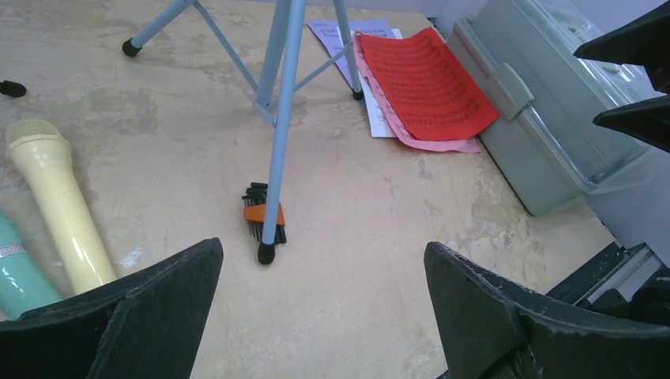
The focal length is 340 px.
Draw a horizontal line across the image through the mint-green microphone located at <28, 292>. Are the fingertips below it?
No.
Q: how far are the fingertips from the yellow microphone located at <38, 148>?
I estimate 13.3 inches.
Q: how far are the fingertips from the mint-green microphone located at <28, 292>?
I estimate 10.9 inches.
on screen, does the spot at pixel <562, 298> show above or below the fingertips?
The spot at pixel <562, 298> appears below the fingertips in the frame.
